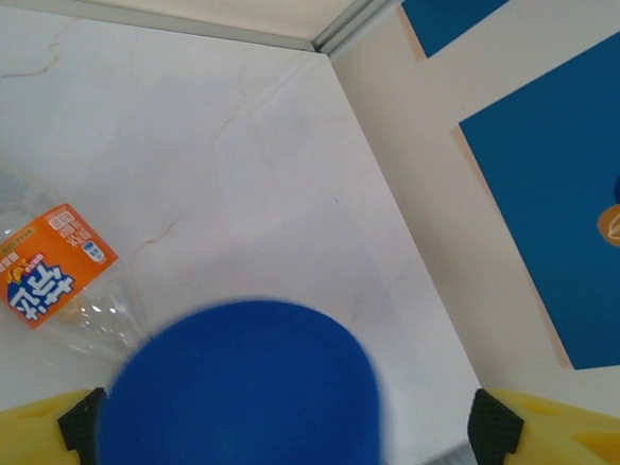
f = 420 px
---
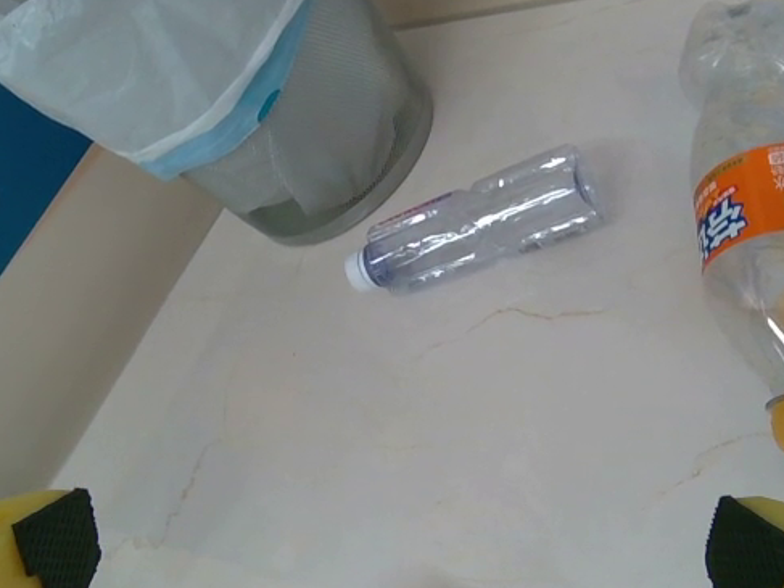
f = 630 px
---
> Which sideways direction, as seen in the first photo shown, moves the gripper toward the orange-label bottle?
left
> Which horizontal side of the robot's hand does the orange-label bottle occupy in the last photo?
right
